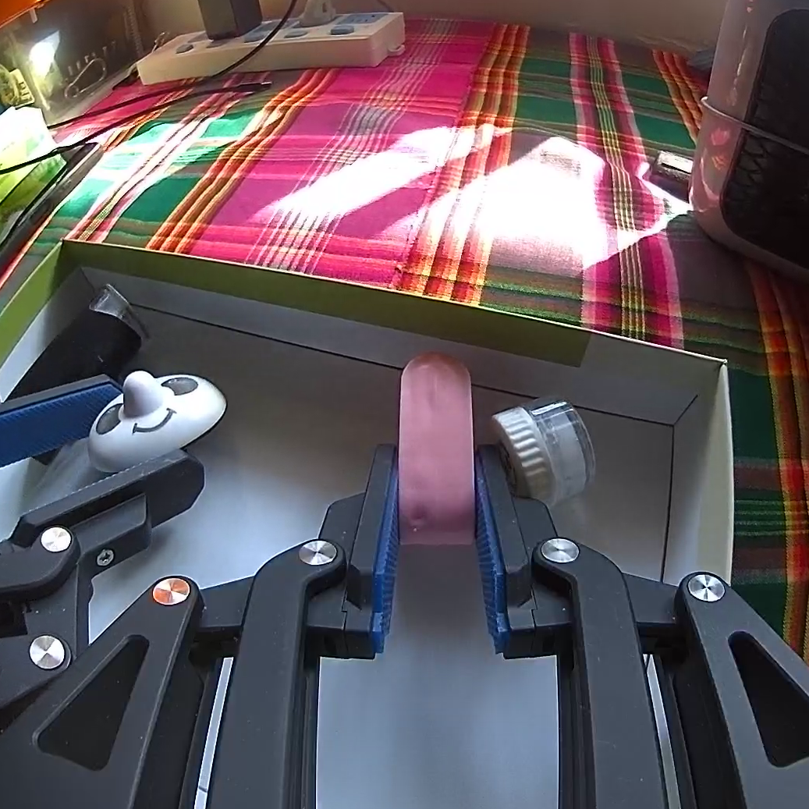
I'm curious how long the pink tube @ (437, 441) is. About 4.8 centimeters, I think.
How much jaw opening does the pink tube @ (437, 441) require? My estimate is 1.7 centimeters.
